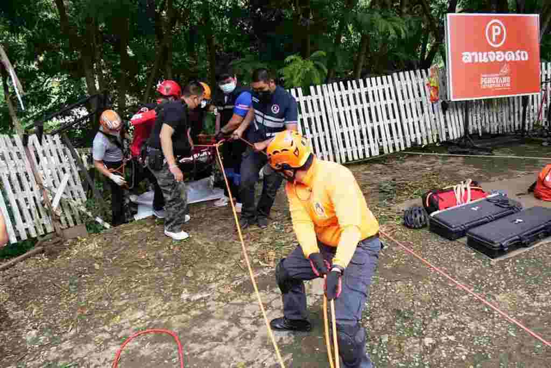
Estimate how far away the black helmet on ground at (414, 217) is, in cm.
484.0
